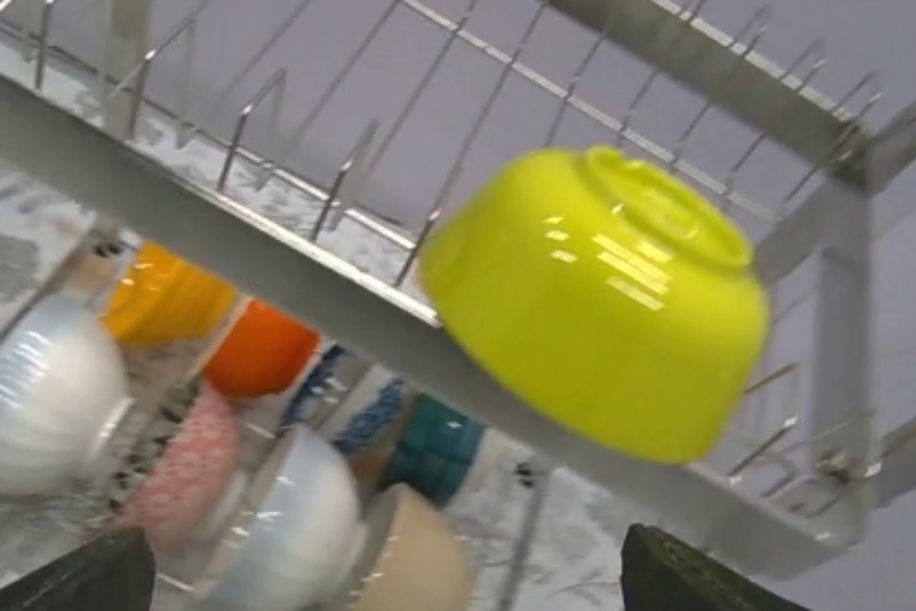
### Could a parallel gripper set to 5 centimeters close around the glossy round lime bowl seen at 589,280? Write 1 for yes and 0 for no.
0

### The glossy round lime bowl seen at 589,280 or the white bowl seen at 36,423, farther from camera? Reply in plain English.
The white bowl.

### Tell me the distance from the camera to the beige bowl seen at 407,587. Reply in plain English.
Somewhere near 46.1 centimeters.

